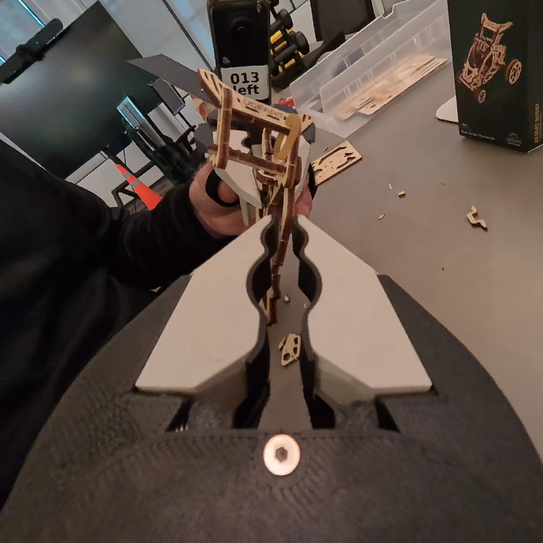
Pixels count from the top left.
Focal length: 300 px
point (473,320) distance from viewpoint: 22 centimeters
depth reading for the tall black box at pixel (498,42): 24 centimeters
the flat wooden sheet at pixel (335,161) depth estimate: 50 centimeters
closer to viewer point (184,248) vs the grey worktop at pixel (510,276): The grey worktop at pixel (510,276)
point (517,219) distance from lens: 24 centimeters
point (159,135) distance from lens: 176 centimeters
